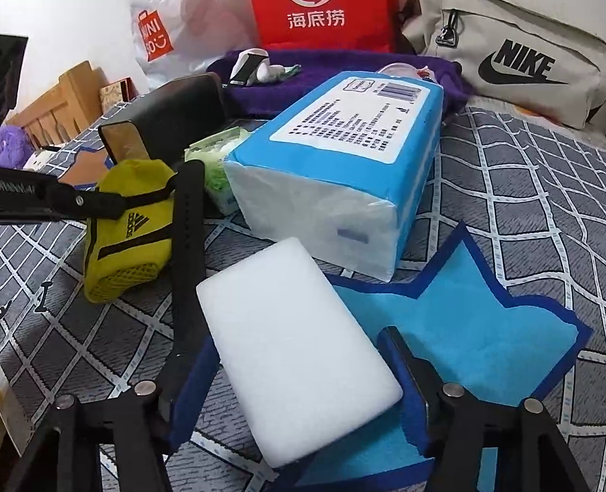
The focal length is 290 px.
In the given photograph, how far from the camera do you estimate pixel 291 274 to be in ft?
0.375

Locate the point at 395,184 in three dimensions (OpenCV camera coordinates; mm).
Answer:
(37, -25, 111)

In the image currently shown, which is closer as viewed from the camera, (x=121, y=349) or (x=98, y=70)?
(x=121, y=349)

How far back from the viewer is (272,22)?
0.390 metres

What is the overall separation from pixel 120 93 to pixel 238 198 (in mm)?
899

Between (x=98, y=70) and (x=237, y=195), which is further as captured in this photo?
(x=98, y=70)

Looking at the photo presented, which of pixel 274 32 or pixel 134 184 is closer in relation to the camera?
pixel 134 184

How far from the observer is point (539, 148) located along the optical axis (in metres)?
0.225

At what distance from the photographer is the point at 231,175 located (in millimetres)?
143

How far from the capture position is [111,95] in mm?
720

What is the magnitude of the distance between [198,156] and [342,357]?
186 mm

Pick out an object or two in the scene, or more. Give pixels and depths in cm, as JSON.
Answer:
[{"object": "black strap", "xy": [189, 241], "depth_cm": 15.4}, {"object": "white foam block", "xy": [294, 351], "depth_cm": 9.4}, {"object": "beige Nike bag", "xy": [513, 55], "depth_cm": 25.7}, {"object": "blue tissue pack", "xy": [341, 169], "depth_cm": 11.8}]

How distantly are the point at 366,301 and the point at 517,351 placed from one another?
0.259ft

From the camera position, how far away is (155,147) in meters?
0.232

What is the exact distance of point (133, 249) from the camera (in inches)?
5.93

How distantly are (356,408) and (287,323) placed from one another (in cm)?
3.8

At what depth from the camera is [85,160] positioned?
1.047 ft

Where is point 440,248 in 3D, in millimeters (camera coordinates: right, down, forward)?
(77, 1, 153)
